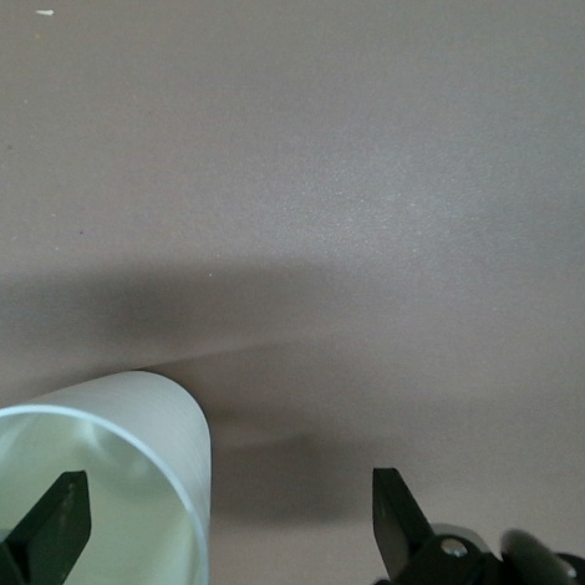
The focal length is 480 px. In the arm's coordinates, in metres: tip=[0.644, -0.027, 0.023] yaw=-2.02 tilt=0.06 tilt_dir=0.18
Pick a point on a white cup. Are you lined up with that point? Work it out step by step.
White cup: pixel (130, 428)
Where the gripper would land: (229, 475)
Gap right in the picture ≈ -0.018 m
Gap up in the picture ≈ 0.033 m
Picture right, in the arm's axes = (cos(yaw), sin(yaw)) = (cos(-2.02), sin(-2.02)) = (-0.434, -0.901)
Picture up, in the arm's axes = (-sin(yaw), cos(yaw)) = (0.901, -0.434)
Move = gap right × picture right + gap up × picture up = -0.018 × (-0.434, -0.901) + 0.033 × (0.901, -0.434) = (0.038, 0.002) m
Goal = tip + move = (0.644, -0.027) + (0.038, 0.002) = (0.682, -0.025) m
Distance to move = √(0.038² + 0.002²) = 0.038 m
Lined up (within 0.02 m)? 0.038 ≥ 0.02, so no
